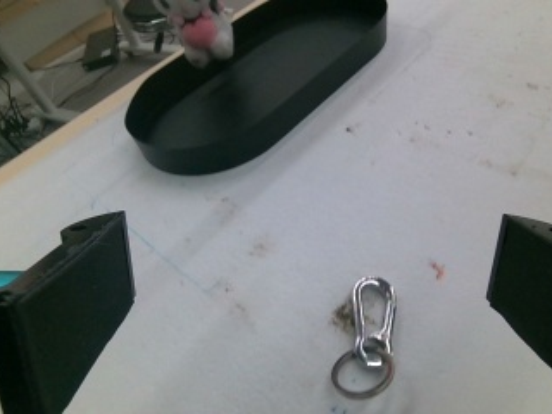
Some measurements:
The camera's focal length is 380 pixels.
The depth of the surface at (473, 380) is 172 mm.
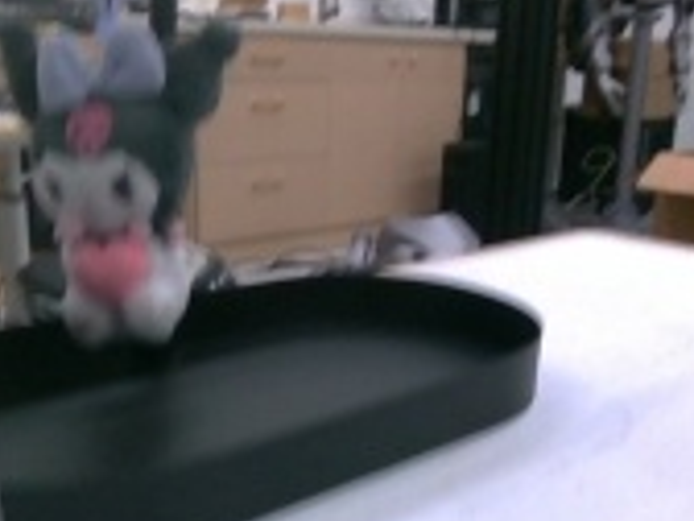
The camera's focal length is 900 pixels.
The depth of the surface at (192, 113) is 349 mm.
